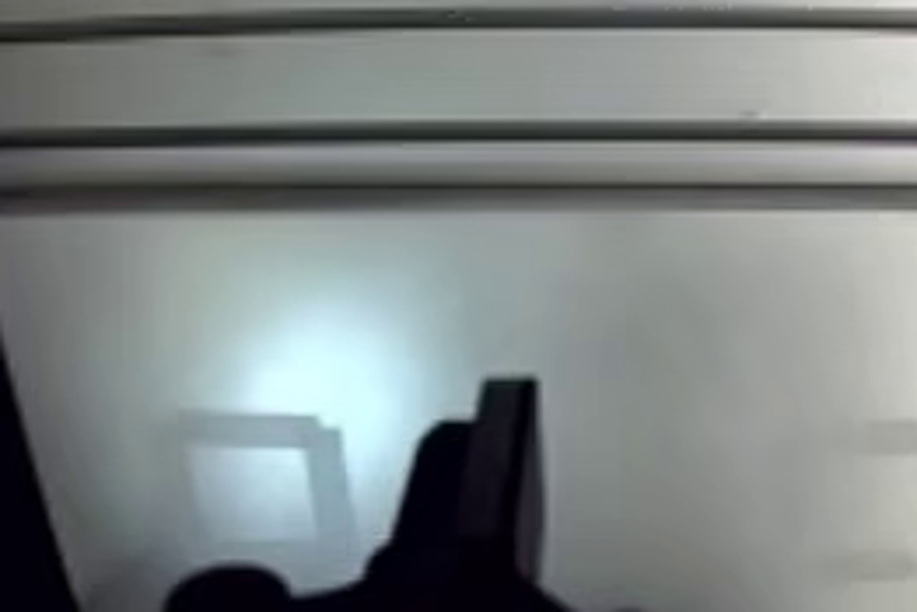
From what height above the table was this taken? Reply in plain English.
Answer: The lens's height over the table is 520 mm.
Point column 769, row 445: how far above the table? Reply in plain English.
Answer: Relative to the table, the height of point column 769, row 445 is 0 mm.
